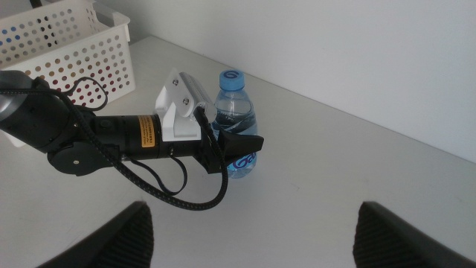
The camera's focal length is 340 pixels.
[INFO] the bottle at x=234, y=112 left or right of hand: Left.
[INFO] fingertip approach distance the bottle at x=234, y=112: 12.3 in.
